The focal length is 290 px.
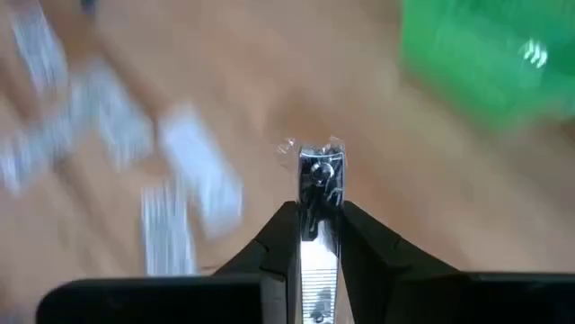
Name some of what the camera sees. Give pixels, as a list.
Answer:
- small silvery nail clipper (318, 180)

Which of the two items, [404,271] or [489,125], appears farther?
[489,125]

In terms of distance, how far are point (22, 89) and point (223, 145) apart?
16.1cm

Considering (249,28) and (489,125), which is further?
(249,28)

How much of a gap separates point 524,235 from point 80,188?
28.6 centimetres

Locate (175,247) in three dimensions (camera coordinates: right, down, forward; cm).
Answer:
(-7.2, 5.2, 17.7)

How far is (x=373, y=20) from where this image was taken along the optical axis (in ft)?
0.763

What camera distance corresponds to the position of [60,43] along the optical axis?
22.9 centimetres

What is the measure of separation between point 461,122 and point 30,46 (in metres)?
0.330

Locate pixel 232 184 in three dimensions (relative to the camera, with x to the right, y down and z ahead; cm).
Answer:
(-4.0, 1.4, 19.0)

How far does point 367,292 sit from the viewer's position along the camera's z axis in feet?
0.233

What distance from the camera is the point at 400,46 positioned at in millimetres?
221

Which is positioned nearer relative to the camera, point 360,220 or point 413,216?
point 360,220

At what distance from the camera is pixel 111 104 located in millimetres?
210

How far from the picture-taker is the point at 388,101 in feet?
0.687

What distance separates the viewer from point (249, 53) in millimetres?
224

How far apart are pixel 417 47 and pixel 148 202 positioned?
21.1 cm

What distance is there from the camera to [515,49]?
0.220 m
